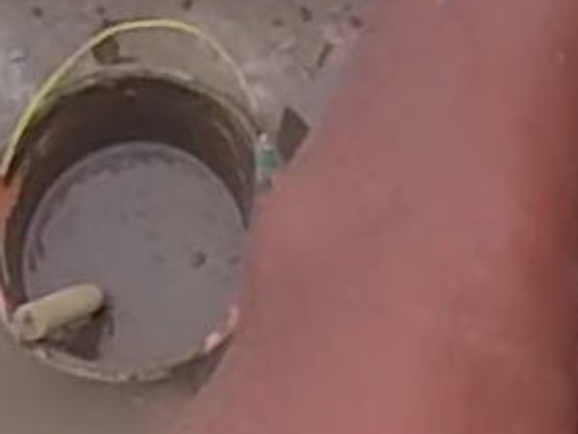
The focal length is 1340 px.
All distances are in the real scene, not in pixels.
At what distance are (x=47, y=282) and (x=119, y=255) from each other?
79mm

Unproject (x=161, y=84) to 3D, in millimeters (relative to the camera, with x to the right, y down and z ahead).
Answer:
(-129, -135, 1363)

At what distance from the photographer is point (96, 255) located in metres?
1.39

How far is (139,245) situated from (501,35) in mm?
1169

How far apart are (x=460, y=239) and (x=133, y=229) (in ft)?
3.91

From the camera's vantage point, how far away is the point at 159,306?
4.533 ft

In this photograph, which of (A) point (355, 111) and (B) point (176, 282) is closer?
(A) point (355, 111)

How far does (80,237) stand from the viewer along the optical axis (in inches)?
54.69

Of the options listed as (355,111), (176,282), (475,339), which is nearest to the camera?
(475,339)

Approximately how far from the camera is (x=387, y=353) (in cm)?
22.0

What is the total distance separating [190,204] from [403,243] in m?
1.20

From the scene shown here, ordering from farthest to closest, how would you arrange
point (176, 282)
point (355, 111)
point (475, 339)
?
point (176, 282), point (355, 111), point (475, 339)

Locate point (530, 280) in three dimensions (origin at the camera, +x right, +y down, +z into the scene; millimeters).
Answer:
(39, 10, 227)

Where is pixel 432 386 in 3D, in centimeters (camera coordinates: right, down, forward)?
(2.2, 2.6, 21.5)

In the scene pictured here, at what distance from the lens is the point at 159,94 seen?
4.487 feet

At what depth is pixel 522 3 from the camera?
9.89 inches

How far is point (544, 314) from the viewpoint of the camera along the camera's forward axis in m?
0.22

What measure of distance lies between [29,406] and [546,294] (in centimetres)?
126.7

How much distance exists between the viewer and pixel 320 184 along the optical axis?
245mm

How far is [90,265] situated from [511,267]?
119.5 centimetres

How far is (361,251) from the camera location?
232 millimetres

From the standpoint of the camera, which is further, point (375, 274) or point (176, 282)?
point (176, 282)
